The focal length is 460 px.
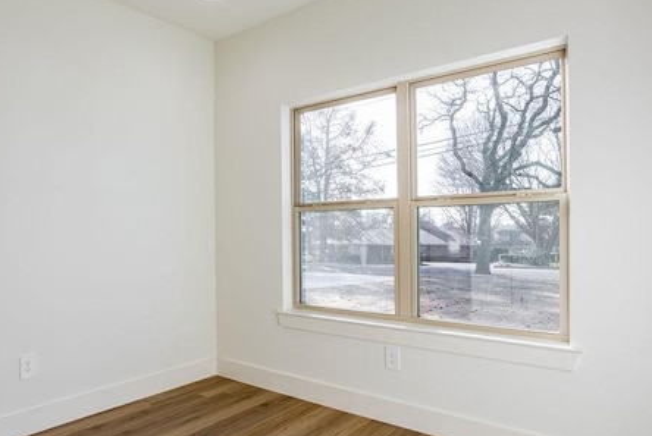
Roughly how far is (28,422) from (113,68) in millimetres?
2223

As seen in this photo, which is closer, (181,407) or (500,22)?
(500,22)

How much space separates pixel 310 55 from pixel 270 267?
4.89 ft

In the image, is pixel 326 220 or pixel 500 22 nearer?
pixel 500 22

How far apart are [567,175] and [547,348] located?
2.72 ft

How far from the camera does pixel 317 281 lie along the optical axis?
3280 millimetres

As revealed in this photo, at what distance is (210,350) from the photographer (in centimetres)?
359

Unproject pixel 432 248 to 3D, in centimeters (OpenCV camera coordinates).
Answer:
(61, 19, 278)

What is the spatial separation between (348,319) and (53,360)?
1.81 m

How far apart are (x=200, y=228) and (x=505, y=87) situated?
229 cm

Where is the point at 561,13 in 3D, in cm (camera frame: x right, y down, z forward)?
(108, -94, 229)

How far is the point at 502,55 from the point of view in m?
2.49

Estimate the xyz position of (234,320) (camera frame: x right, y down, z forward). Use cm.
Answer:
(-72, 80, 354)

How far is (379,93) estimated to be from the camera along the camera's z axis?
300 centimetres

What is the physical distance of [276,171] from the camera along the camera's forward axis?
3.33m

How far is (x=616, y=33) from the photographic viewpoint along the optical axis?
2173 millimetres

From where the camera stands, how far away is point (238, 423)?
270cm

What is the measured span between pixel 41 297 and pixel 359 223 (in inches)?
78.1

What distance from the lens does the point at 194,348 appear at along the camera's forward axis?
3456mm

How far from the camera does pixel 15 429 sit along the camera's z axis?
2.40 metres

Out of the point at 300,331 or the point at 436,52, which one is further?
the point at 300,331
